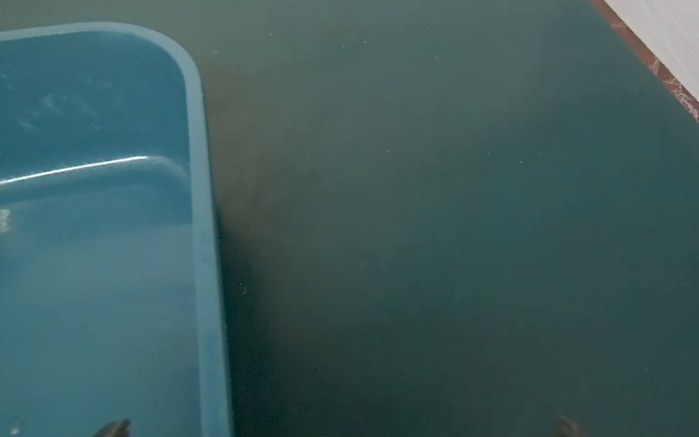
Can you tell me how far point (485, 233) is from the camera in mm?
193

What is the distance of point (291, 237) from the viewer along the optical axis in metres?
0.189

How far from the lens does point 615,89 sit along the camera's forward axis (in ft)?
0.820

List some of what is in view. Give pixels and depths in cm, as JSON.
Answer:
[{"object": "blue tray", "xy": [202, 205], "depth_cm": 11.6}]

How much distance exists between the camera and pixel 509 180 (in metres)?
0.211

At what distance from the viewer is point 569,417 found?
0.496 feet

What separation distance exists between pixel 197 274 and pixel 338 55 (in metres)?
0.197

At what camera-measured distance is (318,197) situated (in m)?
0.202

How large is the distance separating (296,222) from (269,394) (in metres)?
0.071

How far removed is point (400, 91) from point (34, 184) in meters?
0.194

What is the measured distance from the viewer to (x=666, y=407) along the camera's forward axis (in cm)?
15.4

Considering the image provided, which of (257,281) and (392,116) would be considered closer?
(257,281)

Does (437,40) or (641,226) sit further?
(437,40)

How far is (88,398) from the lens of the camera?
0.148 meters

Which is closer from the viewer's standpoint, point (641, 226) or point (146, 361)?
point (146, 361)

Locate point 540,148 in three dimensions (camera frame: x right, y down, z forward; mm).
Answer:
(100, -35, 223)

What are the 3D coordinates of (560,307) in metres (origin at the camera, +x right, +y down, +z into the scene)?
(0.085, 0.033, 0.174)

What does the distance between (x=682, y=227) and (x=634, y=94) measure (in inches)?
3.52
